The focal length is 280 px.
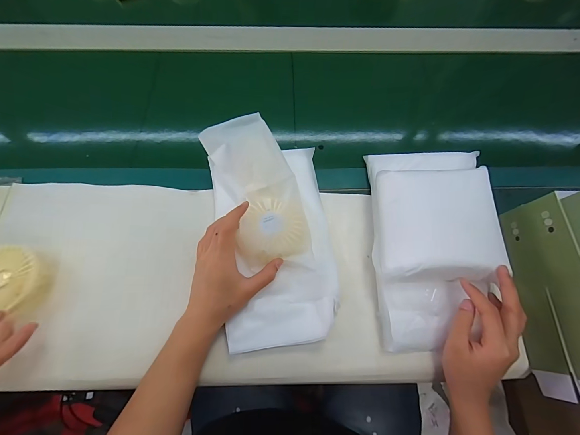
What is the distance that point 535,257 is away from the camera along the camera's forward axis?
1.145 ft

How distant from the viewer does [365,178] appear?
1.483 ft

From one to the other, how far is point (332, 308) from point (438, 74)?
40.16 inches

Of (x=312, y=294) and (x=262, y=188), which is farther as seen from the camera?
(x=262, y=188)

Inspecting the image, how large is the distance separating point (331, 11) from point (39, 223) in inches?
51.08

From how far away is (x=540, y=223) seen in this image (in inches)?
13.47

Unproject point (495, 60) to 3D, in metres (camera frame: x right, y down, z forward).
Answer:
(0.602, -0.461, 0.821)

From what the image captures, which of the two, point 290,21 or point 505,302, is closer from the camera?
point 505,302

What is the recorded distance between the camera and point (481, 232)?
0.344 m

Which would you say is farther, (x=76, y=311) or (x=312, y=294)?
(x=76, y=311)

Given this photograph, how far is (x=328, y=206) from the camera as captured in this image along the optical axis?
0.441 m

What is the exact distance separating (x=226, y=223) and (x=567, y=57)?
2.785 ft

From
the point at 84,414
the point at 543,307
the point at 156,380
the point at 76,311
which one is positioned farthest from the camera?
the point at 84,414

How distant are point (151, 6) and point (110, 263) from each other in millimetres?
656

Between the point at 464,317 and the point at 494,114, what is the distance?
809mm

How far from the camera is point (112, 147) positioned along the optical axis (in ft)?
1.621

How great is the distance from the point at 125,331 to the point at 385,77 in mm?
1170

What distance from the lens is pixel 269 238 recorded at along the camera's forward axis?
35.0 centimetres

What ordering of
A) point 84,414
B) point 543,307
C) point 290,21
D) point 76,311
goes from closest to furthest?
1. point 543,307
2. point 76,311
3. point 84,414
4. point 290,21

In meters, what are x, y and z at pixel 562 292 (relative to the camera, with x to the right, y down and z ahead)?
(0.309, 0.085, 0.317)

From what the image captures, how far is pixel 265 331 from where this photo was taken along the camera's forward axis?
1.117ft

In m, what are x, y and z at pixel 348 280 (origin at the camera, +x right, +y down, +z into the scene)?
(0.081, 0.087, 0.389)

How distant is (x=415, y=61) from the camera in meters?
1.019
